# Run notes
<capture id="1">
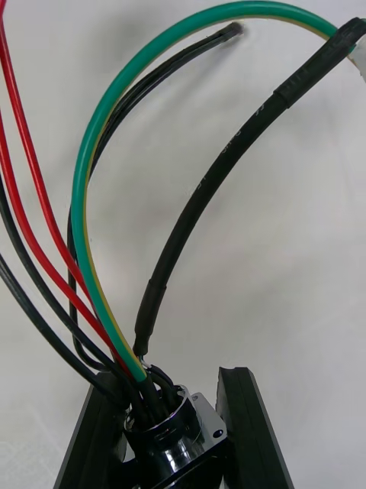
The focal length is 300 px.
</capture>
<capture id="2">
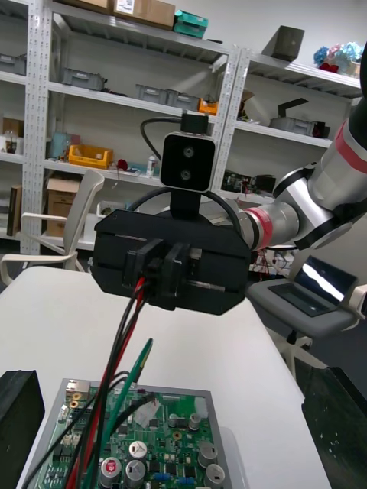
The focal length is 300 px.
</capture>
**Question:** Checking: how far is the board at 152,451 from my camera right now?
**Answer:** 30.4 cm

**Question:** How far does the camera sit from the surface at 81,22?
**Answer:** 220.4 cm

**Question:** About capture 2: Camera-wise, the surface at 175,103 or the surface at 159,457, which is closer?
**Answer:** The surface at 159,457

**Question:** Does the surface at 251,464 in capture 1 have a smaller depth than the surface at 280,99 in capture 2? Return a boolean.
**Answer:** True

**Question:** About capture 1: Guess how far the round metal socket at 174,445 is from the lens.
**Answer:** 8.1 cm

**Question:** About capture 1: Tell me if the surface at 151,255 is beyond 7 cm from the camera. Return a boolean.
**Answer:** True

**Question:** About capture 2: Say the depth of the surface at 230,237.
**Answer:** 21.5 cm

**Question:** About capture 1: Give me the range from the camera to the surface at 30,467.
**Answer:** 13.3 cm

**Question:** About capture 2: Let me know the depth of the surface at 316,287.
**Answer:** 172.2 cm

